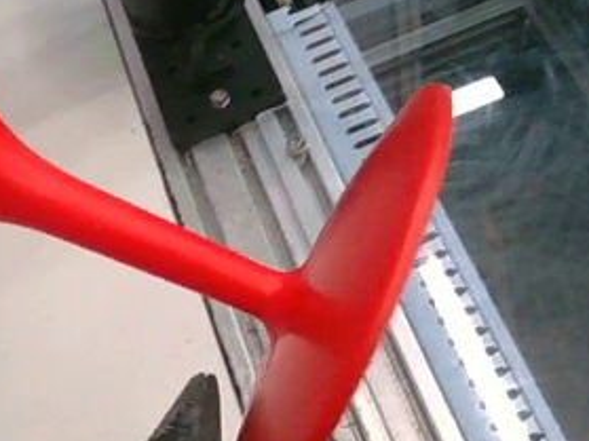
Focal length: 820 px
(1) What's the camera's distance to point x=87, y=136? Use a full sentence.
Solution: The z-distance from the camera to point x=87, y=136 is 489 millimetres.
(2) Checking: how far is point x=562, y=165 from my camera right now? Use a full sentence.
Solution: In camera coordinates, point x=562, y=165 has a depth of 420 millimetres.
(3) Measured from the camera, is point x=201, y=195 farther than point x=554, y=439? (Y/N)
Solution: Y
